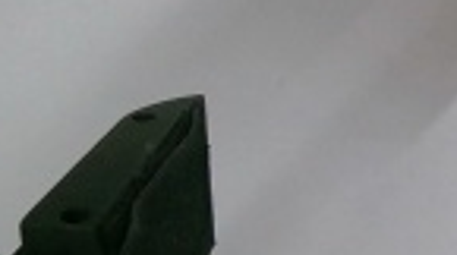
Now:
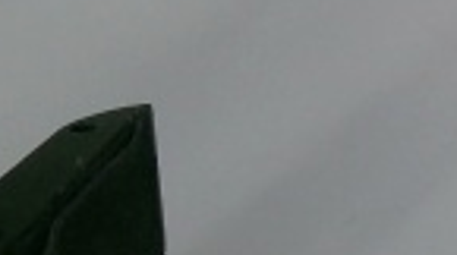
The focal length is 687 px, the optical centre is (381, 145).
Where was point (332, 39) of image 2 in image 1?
[245, 141]
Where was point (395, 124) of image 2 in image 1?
[316, 223]
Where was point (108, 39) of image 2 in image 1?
[20, 171]
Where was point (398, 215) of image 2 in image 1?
out of view
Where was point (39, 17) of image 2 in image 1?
out of view
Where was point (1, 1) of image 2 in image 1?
out of view
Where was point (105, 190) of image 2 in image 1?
on the gripper
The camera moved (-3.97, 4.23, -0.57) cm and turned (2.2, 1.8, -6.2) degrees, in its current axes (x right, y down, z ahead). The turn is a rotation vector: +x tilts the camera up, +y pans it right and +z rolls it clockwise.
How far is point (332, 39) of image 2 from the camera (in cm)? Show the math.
Same point in image 1: (245, 141)
Lens distortion: small
With the camera's turn undone = (245, 141) rotated by (-2.2, -1.8, 6.2) degrees = (222, 151)
Parallax in y = 151 - 39 = 112 px
Pixels from centre = 151 - 145 = 6 px
Depth = (focal length × move down - pixels from centre × move ahead) / parallax = (687 × 4.23 - 6 × (-0.57)) / 112 = (2906.01 - (-3.42)) / 112 = 2909.43 / 112 = 26.0 cm
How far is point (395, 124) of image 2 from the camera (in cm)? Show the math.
Same point in image 1: (316, 223)
Lens distortion: small
With the camera's turn undone = (316, 223) rotated by (-2.2, -1.8, 6.2) degrees = (284, 241)
Parallax in y = 241 - 124 = 117 px
Pixels from centre = 241 - 145 = 96 px
Depth = (focal length × move down - pixels from centre × move ahead) / parallax = (687 × 4.23 - 96 × (-0.57)) / 117 = (2906.01 - (-54.72)) / 117 = 2960.73 / 117 = 25.3 cm
